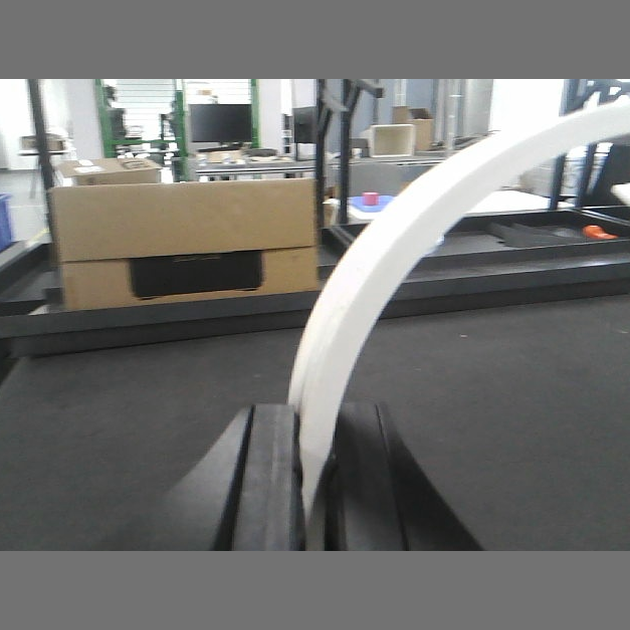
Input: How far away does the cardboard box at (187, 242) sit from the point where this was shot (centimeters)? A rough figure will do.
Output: 84 centimeters
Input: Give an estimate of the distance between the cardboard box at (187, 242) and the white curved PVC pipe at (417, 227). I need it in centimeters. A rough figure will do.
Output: 80 centimeters
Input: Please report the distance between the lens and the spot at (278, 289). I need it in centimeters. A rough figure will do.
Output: 92 centimeters
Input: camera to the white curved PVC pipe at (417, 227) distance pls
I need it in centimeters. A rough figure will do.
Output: 9 centimeters
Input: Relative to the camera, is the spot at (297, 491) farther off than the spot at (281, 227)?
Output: No
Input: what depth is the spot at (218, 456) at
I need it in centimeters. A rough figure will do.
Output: 9 centimeters
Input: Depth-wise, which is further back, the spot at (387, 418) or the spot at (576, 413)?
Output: The spot at (576, 413)
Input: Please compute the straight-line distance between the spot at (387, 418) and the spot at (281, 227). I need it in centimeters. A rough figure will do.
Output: 80 centimeters
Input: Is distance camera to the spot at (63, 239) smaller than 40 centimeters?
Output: No
